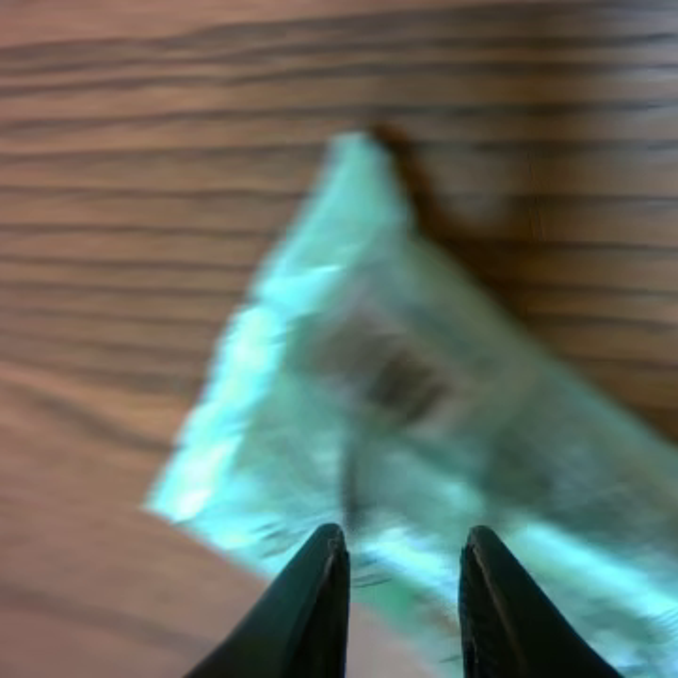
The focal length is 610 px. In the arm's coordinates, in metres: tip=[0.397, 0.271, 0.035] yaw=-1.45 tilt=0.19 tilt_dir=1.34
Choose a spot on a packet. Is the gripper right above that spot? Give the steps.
Packet: at (392, 422)
Going straight down, the gripper lands at: (425, 469)
Gap right in the picture ≈ -0.007 m
Gap up in the picture ≈ 0.009 m
Picture right, in the arm's axes = (cos(yaw), sin(yaw)) = (cos(-1.45), sin(-1.45)) = (0.121, -0.993)
Picture up, in the arm's axes = (-sin(yaw), cos(yaw)) = (0.993, 0.121)
Move = gap right × picture right + gap up × picture up = -0.007 × (0.121, -0.993) + 0.009 × (0.993, 0.121) = (0.008, 0.008) m
New position = tip + move = (0.397, 0.271) + (0.008, 0.008) = (0.405, 0.279) m
Length of the move = √(0.008² + 0.008²) = 0.011 m
Lined up (within 0.02 m)? 0.011 < 0.02, so yes
